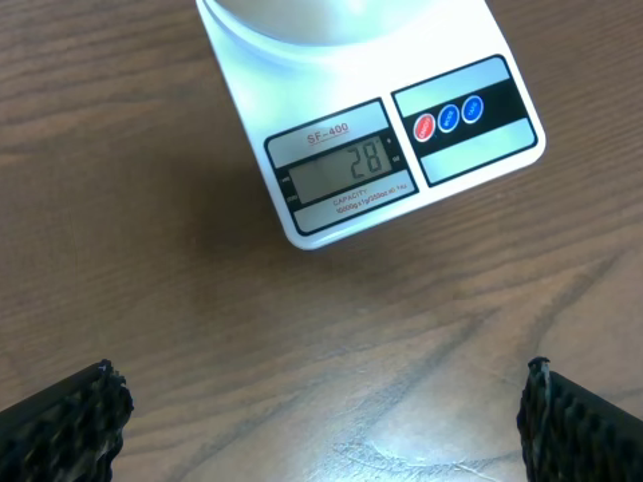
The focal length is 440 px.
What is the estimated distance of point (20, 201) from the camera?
23.3cm

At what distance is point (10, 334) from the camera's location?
0.725 ft

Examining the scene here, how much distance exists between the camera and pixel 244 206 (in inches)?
9.31

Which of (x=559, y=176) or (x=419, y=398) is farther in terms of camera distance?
(x=559, y=176)

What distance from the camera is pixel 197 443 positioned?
0.21m

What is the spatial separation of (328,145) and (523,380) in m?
0.16

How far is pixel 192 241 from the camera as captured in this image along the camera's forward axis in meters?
0.23

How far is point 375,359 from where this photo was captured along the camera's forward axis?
225 mm

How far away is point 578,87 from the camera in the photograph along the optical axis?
25.8 cm

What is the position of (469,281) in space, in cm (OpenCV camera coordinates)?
(8.0, 2.2, 23.5)

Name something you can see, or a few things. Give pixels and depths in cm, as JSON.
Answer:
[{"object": "display", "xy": [344, 164], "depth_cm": 22.7}]

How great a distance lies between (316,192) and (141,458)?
0.16 metres

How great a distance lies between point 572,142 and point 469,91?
2.83 inches

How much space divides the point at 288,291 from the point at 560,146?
0.583 feet

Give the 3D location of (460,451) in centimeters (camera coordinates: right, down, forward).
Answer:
(7.1, 10.7, 21.9)

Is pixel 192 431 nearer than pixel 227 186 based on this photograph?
Yes

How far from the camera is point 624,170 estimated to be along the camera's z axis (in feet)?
0.82
